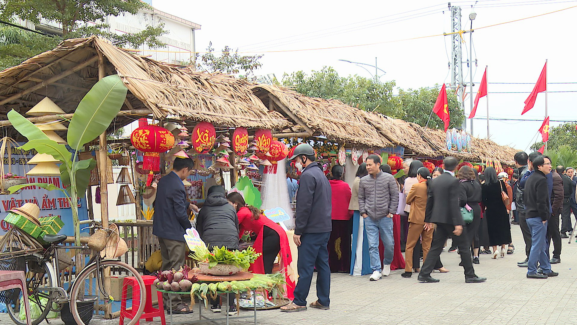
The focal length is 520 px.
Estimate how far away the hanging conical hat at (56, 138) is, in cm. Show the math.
Edge pixels: (43, 131), (66, 143)
Physical span ≈ 33.6 cm
Span in the image = sqrt((66 - 43)^2 + (143 - 131)^2) = 26 px
Distance from the camera = focal length * physical span / span in the image = 520 * 33.6 / 26 = 672.0 cm
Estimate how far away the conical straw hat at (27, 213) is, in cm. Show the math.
Edge pixels: (9, 209), (39, 225)
Physical span ≈ 38.0 cm
Span in the image = sqrt((39 - 9)^2 + (225 - 209)^2) = 34 px
Distance from the camera = focal length * physical span / span in the image = 520 * 38.0 / 34 = 581.2 cm
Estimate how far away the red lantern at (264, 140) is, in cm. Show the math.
Edge pixels: (263, 128), (263, 152)
Physical span ≈ 39.3 cm
Span in the image = 152 - 128 = 24 px
Distance from the camera = focal length * physical span / span in the image = 520 * 39.3 / 24 = 851.5 cm
